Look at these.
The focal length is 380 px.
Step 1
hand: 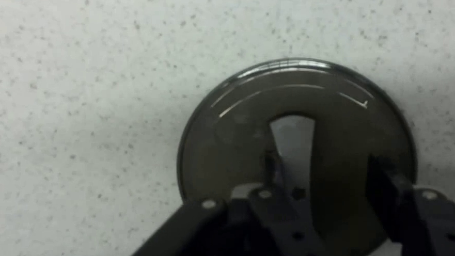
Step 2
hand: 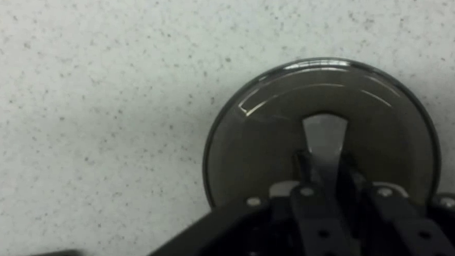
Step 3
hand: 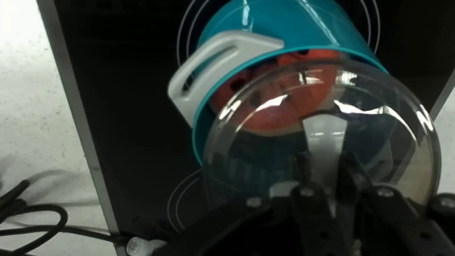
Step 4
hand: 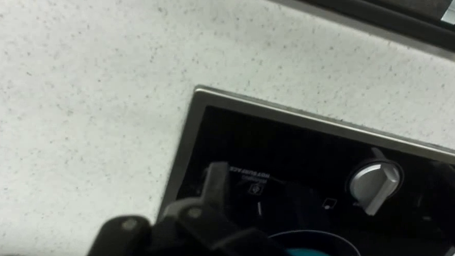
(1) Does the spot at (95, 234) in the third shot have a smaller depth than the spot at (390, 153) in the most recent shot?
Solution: No
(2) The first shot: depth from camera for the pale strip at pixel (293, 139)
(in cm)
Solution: 16.7 cm
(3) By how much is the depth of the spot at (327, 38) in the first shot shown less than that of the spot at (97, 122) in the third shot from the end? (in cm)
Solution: 3.6 cm
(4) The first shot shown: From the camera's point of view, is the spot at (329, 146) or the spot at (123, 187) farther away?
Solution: The spot at (123, 187)
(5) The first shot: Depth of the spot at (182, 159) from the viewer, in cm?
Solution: 18.3 cm
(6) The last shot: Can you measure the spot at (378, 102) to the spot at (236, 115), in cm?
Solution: 10.8 cm
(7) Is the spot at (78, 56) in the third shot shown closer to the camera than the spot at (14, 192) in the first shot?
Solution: No
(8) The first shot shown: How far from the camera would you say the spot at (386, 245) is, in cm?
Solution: 18.2 cm
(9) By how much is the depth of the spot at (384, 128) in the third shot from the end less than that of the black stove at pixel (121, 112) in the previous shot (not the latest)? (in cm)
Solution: 13.0 cm
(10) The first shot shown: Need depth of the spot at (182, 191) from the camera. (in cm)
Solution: 18.9 cm
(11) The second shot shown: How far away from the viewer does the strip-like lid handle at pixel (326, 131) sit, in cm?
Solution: 16.5 cm
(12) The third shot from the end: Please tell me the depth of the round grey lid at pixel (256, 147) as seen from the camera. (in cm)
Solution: 17.7 cm
